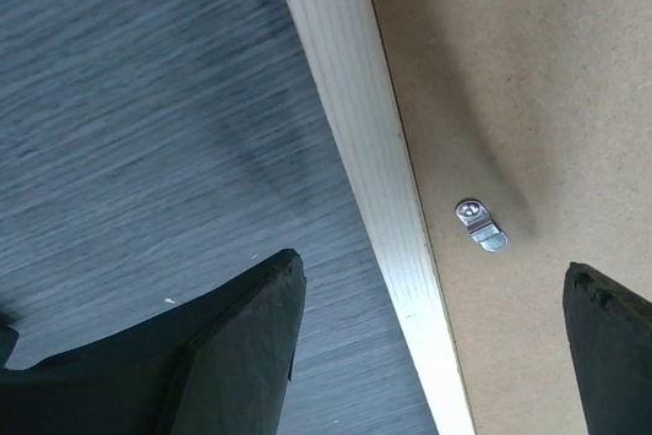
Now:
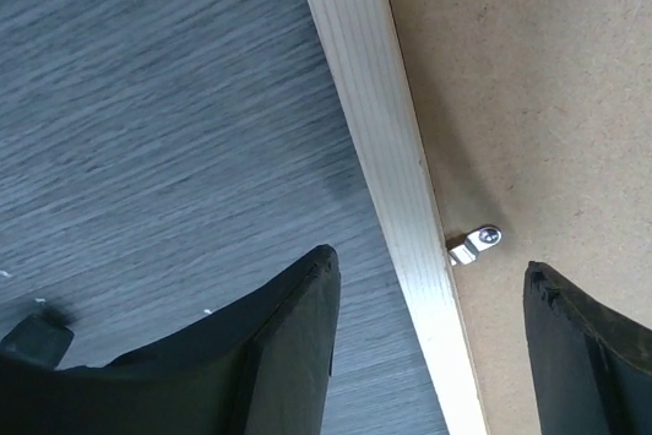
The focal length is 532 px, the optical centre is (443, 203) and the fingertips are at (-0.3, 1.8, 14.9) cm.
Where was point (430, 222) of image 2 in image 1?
[409, 196]
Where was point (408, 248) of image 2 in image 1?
[386, 224]
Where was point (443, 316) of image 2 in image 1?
[423, 292]
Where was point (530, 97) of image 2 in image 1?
[513, 63]
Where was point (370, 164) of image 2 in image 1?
[344, 138]
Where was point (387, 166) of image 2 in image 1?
[362, 139]
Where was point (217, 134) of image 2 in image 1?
[170, 110]
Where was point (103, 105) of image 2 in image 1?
[33, 81]
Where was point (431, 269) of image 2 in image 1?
[410, 245]
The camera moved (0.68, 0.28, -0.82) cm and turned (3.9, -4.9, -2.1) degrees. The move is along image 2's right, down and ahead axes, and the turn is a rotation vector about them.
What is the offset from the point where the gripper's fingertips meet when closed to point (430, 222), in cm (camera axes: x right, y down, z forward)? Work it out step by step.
Same point in image 1: (409, 196)
Lens distortion: small
Corrected for the turn = (409, 196) rotated by (-3.9, 4.9, 2.1) degrees = (454, 232)
Disparity in x = 454 - 430 = 24 px
Pixels from centre = 454 - 443 = 11 px
Depth = (focal length * move right - pixels from centre * move ahead) / disparity = (532 * 0.68 - 11 * (-0.82)) / 24 = (361.76 - (-9.02)) / 24 = 370.78 / 24 = 15.4 cm
Right of the camera = (x - centre x) * depth / focal length = (430 - 443) * 15.4 / 532 = -0.4 cm
Down from the camera = (y - centre y) * depth / focal length = (222 - 203) * 15.4 / 532 = 0.6 cm
Offset = (right, down, depth) - fingertips = (-0.4, 0.6, 15.4) - (-0.3, 1.8, 14.9) = (-0.1, -1.2, 0.5) cm
Would the fingertips close on that exact spot? maybe
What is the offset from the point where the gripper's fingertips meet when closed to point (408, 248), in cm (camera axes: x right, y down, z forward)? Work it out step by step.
Same point in image 1: (386, 224)
Lens distortion: small
Corrected for the turn = (386, 224) rotated by (-3.9, 4.9, 2.1) degrees = (430, 259)
Disparity in x = 430 - 408 = 22 px
Pixels from centre = 430 - 443 = -13 px
Depth = (focal length * move right - pixels from centre * move ahead) / disparity = (532 * 0.68 - (-13) * (-0.82)) / 22 = (361.76 - 10.66) / 22 = 351.1 / 22 = 16.0 cm
Right of the camera = (x - centre x) * depth / focal length = (408 - 443) * 16.0 / 532 = -1.1 cm
Down from the camera = (y - centre y) * depth / focal length = (248 - 203) * 16.0 / 532 = 1.4 cm
Offset = (right, down, depth) - fingertips = (-1.1, 1.4, 16.0) - (-0.3, 1.8, 14.9) = (-0.8, -0.4, 1.1) cm
Would the fingertips close on that exact spot? maybe
